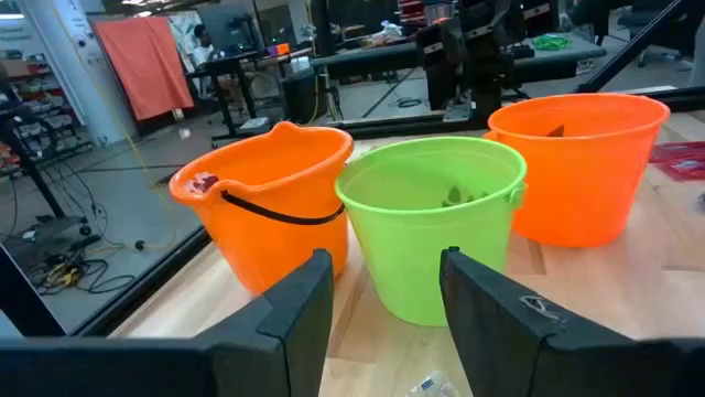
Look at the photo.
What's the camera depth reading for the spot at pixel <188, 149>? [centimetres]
About 451.8 centimeters from the camera.
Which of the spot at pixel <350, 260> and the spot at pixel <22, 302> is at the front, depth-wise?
The spot at pixel <350, 260> is in front.
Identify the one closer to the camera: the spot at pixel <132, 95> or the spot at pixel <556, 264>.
The spot at pixel <556, 264> is closer.
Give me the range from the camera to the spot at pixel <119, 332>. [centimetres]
35.3 centimeters.
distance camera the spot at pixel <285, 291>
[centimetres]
Maybe 7.7 centimeters.
